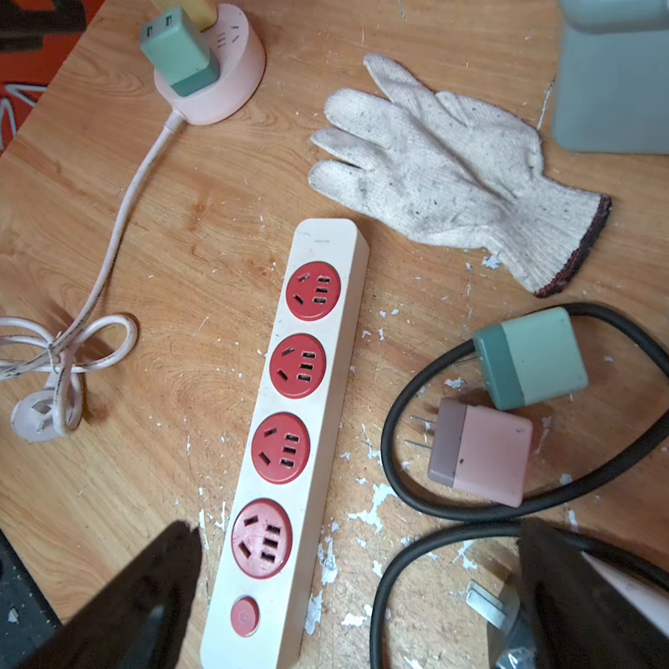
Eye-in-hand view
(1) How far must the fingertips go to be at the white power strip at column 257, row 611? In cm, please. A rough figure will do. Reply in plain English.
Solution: Measured from the fingertips, the white power strip at column 257, row 611 is 14cm away.
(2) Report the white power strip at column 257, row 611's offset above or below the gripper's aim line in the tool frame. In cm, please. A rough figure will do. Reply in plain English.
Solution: In the gripper frame, the vertical correction needed to align with the white power strip at column 257, row 611 is 12cm down.
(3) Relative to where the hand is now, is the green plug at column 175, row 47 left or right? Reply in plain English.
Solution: With the gripper as reference, the green plug at column 175, row 47 sits to the left.
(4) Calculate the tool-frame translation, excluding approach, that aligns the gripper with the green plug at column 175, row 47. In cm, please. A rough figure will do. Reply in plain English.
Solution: In the tool frame, pointing the fingers straight at the green plug at column 175, row 47 calls for a shift of 14cm left and 14cm up.
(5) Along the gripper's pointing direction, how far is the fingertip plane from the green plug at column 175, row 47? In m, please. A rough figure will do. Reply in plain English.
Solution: For the fingertips to be even with the green plug at column 175, row 47, the arm must advance 0.28m.
